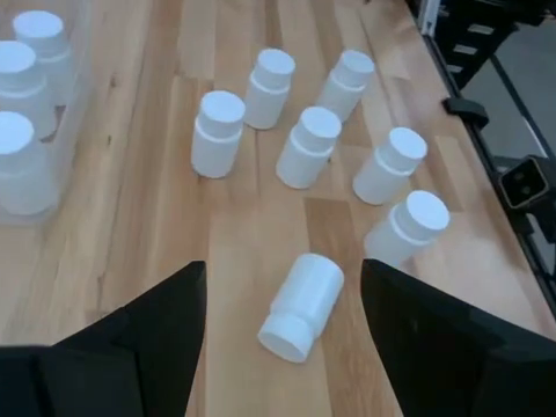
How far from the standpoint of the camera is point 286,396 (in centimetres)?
25.6

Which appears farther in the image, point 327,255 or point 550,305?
point 550,305

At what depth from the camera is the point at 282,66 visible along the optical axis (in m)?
0.340

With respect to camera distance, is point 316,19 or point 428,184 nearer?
point 428,184

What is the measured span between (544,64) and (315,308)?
314.0 cm

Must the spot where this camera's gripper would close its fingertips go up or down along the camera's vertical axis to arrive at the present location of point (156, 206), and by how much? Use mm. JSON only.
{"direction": "up", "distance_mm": 22}

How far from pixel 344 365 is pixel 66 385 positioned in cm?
26.9

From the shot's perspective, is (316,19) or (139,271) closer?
(139,271)

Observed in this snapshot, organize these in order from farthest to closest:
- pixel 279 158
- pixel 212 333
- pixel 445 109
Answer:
1. pixel 445 109
2. pixel 279 158
3. pixel 212 333

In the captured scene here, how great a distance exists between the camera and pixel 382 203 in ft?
1.224

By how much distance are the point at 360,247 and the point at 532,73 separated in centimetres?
282.1

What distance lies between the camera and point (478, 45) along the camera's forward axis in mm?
740

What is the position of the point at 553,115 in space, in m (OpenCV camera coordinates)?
(1.603, -0.545, 2.286)

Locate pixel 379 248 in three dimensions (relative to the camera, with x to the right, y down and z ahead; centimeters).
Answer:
(8.5, 3.4, 32.2)

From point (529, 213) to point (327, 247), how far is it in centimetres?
22.8

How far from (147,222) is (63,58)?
6.10 inches

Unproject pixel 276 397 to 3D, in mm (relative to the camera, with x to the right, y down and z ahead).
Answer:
(-1, 129, 253)

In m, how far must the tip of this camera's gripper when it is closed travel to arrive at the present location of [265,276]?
0.194

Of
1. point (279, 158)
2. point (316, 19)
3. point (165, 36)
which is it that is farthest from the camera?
point (316, 19)

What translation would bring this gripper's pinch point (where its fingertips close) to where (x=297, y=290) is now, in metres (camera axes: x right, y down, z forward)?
(0.010, 0.036, 0.150)

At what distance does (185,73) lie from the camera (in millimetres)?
406

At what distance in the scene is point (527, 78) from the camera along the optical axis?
8.051ft

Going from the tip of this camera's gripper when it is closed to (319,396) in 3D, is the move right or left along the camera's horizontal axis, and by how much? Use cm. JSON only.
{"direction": "right", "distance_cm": 2.5}

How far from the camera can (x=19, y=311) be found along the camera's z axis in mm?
236

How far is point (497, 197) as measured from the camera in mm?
431

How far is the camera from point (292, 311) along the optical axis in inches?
9.87

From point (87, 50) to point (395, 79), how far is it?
0.379 m
